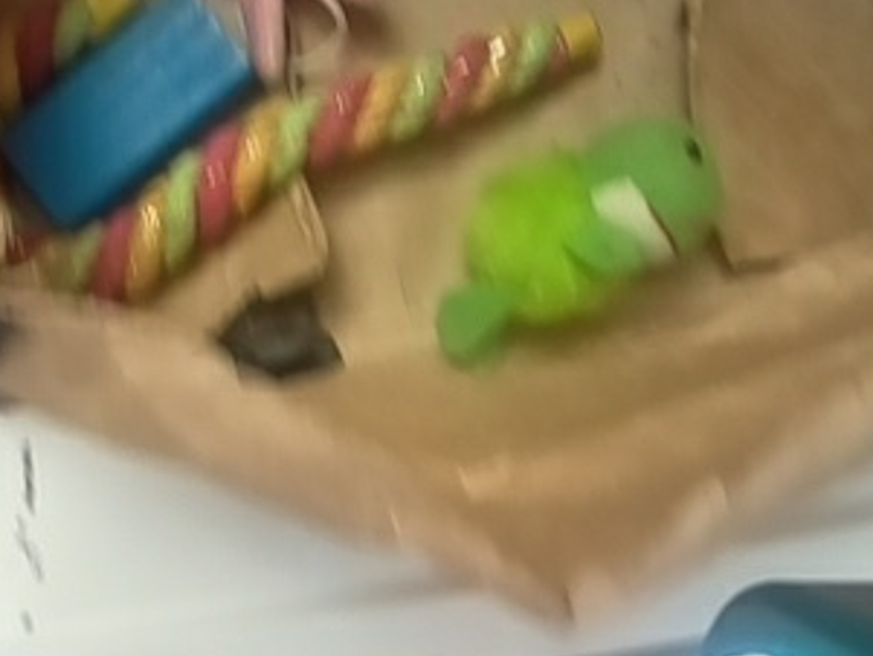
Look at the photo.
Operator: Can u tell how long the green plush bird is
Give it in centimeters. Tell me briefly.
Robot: Somewhere around 6.1 centimeters.
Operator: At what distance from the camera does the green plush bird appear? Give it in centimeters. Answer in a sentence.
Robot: That's 20.8 centimeters.
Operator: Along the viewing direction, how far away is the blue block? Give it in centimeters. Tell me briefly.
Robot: 22.4 centimeters, roughly.
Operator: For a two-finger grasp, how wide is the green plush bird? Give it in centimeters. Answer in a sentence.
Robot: It measures about 3.6 centimeters.
